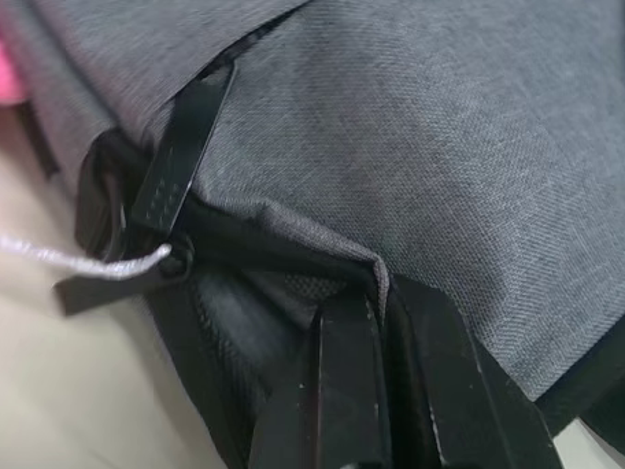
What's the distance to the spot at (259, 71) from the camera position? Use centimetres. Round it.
About 10 centimetres.
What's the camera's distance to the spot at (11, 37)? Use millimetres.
It's roughly 111 millimetres from the lens.
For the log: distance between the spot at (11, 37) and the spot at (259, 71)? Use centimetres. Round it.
Around 5 centimetres, point to point.
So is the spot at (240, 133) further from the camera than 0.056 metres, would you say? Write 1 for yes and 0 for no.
1
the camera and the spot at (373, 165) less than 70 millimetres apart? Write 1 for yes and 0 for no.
0
